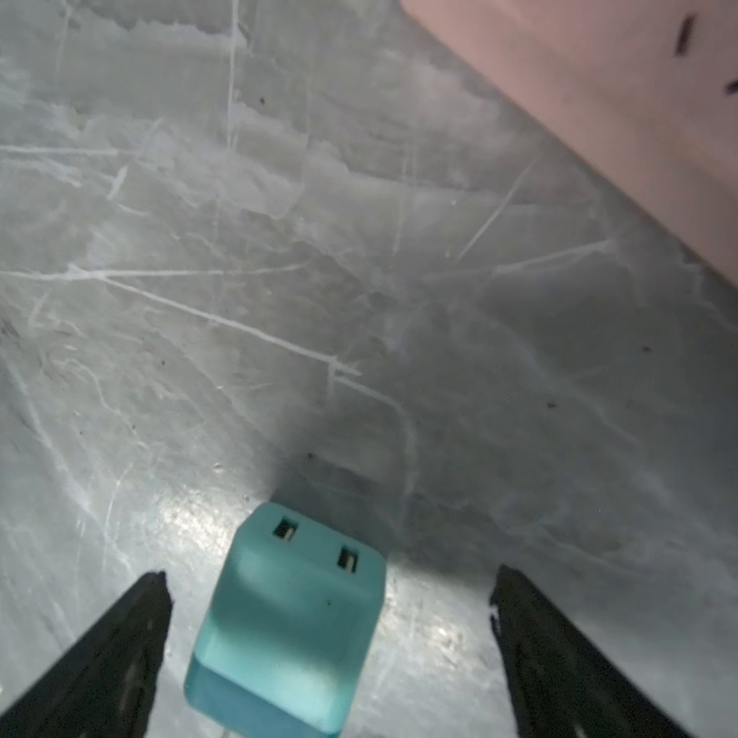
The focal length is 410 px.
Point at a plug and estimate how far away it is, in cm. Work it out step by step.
Position in the image: (289, 631)
Edge pixels: (210, 602), (365, 658)
Apparent span = sqrt((365 - 210)^2 + (658 - 602)^2) = 165 px
Actual span: about 3.7 cm
Distance from the camera = focal length * actual span / apparent span = 410 * 3.7 / 165 = 9.2 cm
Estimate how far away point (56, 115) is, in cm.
13.4
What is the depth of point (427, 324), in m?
0.114
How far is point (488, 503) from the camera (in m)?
0.113
